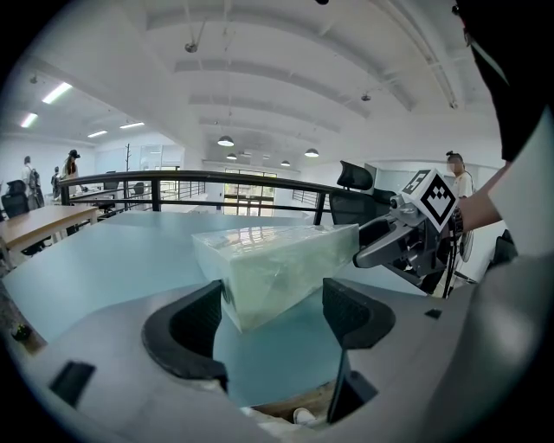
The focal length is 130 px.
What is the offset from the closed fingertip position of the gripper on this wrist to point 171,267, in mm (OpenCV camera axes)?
(-255, 67, 146)

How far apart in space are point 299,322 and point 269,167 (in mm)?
7265

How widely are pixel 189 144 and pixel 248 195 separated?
381.9 cm

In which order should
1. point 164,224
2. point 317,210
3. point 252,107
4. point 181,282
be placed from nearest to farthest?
1. point 181,282
2. point 164,224
3. point 317,210
4. point 252,107

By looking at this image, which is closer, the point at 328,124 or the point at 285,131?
the point at 328,124

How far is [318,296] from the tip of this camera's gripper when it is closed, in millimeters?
188

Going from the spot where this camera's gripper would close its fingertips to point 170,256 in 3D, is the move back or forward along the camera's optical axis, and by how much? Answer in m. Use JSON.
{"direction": "forward", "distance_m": 0.186}

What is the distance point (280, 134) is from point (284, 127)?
49.3 centimetres

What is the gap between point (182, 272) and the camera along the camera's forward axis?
0.252 metres

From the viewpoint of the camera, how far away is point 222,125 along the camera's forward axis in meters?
4.563

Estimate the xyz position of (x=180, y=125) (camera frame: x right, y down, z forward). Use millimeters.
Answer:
(-2960, -2912, 3071)

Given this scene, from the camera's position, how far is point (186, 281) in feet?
0.748

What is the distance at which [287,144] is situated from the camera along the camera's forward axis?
5.953 meters

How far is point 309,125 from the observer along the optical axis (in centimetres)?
441.6

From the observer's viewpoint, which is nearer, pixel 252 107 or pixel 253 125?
pixel 252 107

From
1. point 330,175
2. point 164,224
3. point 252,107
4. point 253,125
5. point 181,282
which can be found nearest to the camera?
point 181,282

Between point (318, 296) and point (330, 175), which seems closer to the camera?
point (318, 296)

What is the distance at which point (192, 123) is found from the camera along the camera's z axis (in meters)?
3.796

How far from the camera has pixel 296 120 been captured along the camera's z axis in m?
4.191

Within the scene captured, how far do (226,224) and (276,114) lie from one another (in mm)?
4982

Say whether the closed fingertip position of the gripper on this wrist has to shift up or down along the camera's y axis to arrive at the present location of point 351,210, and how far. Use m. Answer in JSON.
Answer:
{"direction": "up", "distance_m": 0.100}

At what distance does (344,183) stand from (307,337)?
86.0 centimetres

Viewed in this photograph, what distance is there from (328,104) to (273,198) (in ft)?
16.337

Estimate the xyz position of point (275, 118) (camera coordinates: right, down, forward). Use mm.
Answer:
(50, -3701, 4139)

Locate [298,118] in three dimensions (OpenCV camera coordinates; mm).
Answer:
(871, -3658, 4051)

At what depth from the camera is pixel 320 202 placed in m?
1.191

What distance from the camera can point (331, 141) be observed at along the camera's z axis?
16.747 ft
